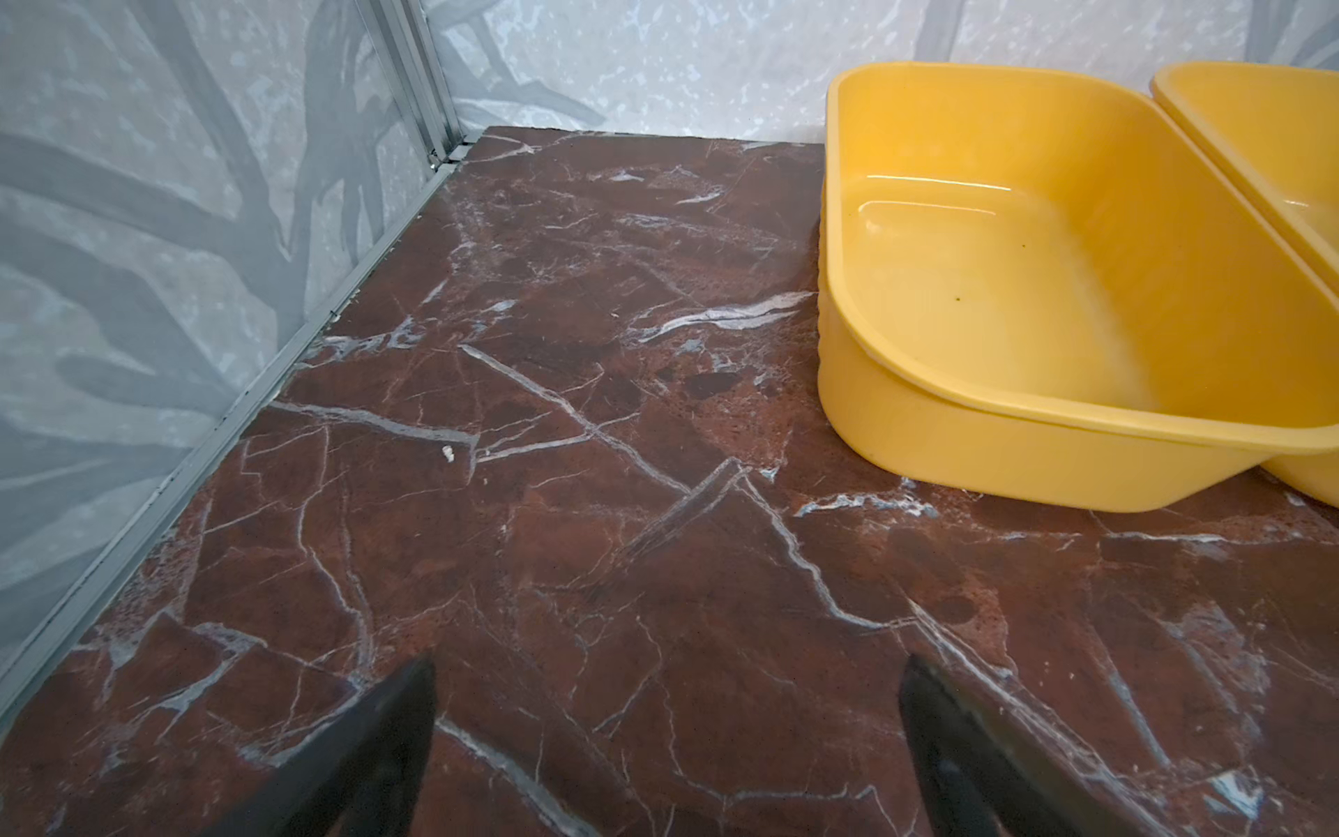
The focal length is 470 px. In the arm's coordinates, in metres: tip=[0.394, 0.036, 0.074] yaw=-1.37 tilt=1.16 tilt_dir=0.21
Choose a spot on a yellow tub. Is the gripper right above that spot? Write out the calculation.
Yellow tub: at (1062, 350)
Where the gripper would land: (670, 738)
Offset right in the image ≈ 0.190 m
Offset up in the image ≈ 0.143 m
Image right, in the arm's axes = (cos(yaw), sin(yaw)) = (cos(-1.37), sin(-1.37)) = (0.199, -0.980)
Image up, in the arm's axes = (-sin(yaw), cos(yaw)) = (0.980, 0.199)
Move = offset right · image right + offset up · image up = 0.190 · (0.199, -0.980) + 0.143 · (0.980, 0.199) = (0.178, -0.158) m
New position = tip + move = (0.394, 0.036) + (0.178, -0.158) = (0.572, -0.122) m
Distance to move = √(0.178² + (-0.158)²) = 0.238 m
Lined up (within 0.02 m)? 0.238 ≥ 0.02, so no
